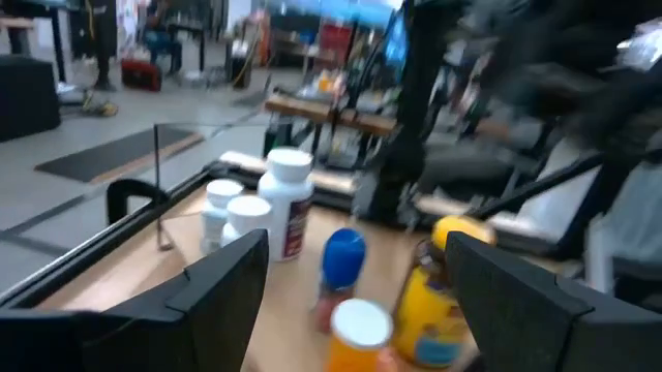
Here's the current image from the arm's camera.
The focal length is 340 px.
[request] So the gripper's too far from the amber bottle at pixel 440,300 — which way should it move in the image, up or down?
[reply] down
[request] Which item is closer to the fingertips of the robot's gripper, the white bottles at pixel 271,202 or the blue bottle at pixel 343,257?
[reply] the blue bottle
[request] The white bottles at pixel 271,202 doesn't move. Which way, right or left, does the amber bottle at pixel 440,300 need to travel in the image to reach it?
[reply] left
